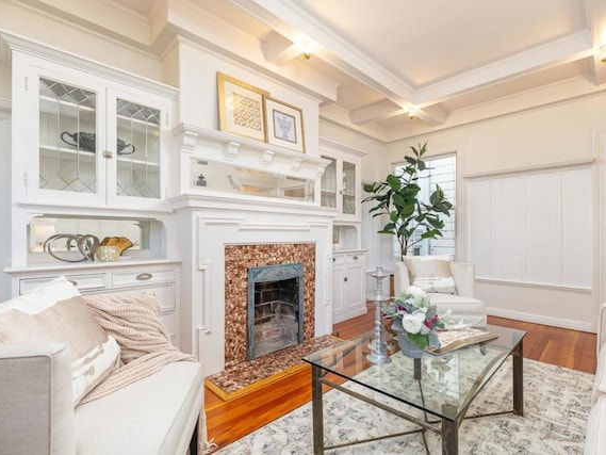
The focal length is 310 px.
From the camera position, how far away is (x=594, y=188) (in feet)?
11.0

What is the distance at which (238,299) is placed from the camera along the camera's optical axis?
100 inches

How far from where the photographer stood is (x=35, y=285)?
185cm

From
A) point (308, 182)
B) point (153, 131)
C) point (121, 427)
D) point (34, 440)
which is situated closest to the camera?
point (34, 440)

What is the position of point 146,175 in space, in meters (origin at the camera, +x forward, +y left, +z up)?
(2.39, 1.22, 0.41)

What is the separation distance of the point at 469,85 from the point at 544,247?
2.10m

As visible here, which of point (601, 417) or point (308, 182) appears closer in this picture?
point (601, 417)

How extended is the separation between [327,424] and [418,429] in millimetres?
492

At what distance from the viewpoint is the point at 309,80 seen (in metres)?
3.22

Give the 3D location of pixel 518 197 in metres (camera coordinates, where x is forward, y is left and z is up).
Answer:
(3.85, -2.69, 0.37)

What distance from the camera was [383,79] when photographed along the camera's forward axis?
330 cm

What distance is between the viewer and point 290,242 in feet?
9.69

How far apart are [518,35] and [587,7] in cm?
50

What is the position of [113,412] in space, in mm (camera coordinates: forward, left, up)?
(1007, 625, -611)

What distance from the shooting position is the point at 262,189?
2883 mm

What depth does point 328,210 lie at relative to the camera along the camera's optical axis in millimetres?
3226

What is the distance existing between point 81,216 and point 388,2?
110 inches

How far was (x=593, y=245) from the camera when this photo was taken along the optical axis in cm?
335

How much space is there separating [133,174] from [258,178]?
102cm

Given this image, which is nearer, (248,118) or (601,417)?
(601,417)

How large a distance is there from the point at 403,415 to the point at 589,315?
3507 mm

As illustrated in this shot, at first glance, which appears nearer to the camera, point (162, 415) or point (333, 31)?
point (162, 415)

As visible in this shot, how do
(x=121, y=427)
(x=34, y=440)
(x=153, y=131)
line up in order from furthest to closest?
(x=153, y=131), (x=121, y=427), (x=34, y=440)
